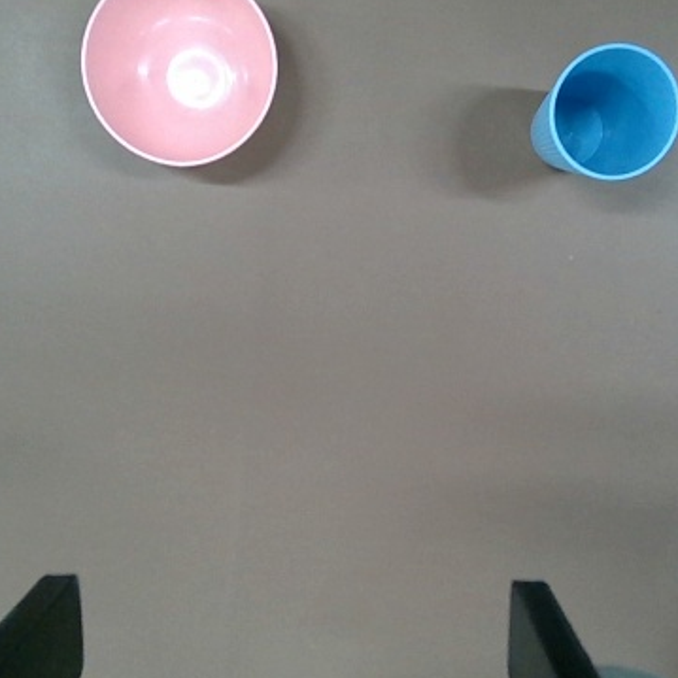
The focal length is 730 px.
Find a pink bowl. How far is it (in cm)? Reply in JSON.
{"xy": [180, 57], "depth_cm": 54.0}
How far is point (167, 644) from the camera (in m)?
0.624
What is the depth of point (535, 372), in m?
0.586
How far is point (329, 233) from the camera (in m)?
0.571
